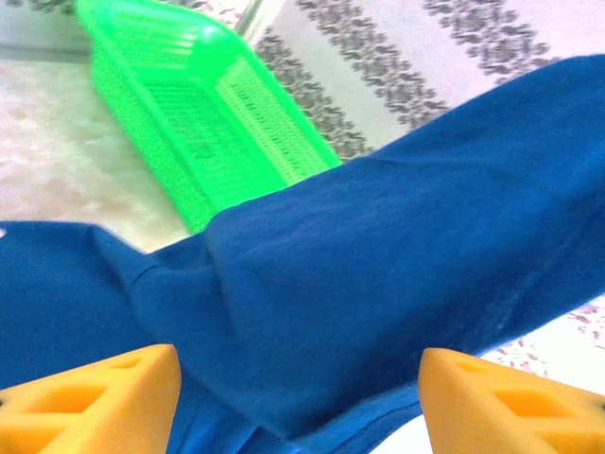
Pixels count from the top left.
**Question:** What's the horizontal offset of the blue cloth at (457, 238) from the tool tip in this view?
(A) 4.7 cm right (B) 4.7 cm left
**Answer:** (A) 4.7 cm right

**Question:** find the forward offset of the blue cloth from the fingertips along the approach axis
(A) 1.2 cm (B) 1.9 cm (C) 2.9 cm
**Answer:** (C) 2.9 cm

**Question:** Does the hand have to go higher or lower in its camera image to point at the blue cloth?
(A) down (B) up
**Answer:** (B) up

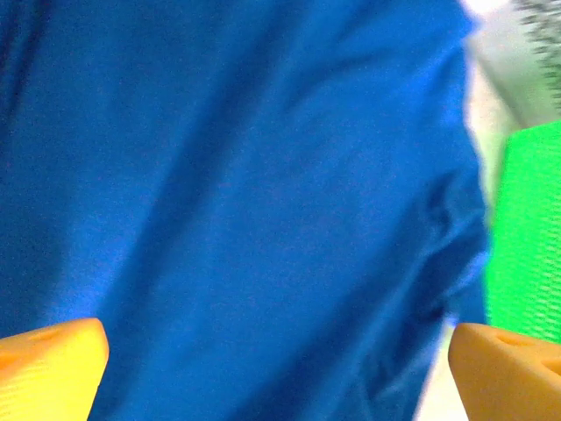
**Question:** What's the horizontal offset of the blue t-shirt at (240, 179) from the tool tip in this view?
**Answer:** 1.9 cm left

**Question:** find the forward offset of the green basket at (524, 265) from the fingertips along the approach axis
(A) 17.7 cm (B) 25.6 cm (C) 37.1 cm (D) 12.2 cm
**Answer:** (B) 25.6 cm

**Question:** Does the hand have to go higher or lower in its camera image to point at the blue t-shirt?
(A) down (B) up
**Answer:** (B) up

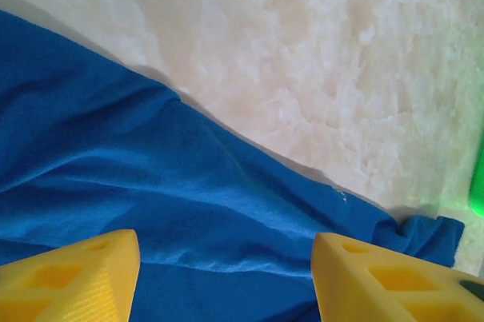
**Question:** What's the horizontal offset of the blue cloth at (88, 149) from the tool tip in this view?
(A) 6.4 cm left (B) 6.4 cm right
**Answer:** (A) 6.4 cm left

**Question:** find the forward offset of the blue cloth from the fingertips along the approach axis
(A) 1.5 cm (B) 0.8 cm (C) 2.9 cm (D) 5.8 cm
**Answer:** (D) 5.8 cm

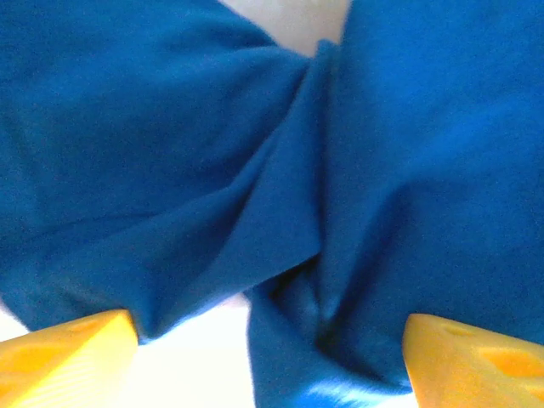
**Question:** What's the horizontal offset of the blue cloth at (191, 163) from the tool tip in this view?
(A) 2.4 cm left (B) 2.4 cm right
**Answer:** (A) 2.4 cm left

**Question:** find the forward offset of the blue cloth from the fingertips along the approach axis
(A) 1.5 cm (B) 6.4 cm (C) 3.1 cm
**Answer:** (C) 3.1 cm

